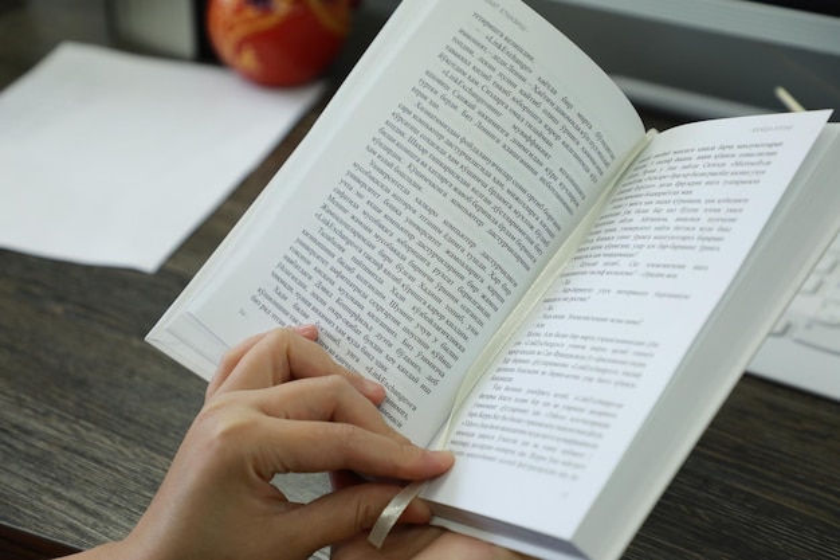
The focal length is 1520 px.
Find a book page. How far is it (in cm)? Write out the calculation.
Position in the image: (620, 321)
Opposite edges: (479, 515), (769, 116)
Size in the image = sqrt((769 - 479)**2 + (515 - 116)**2) = 493 px
Actual size ~ 18.0 cm
Distance from the camera = focal length * actual size / size in the image = 1520 * 18.0 / 493 = 55.5 cm
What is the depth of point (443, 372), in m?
0.579
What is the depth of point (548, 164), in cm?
59.6
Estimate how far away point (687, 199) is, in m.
0.576
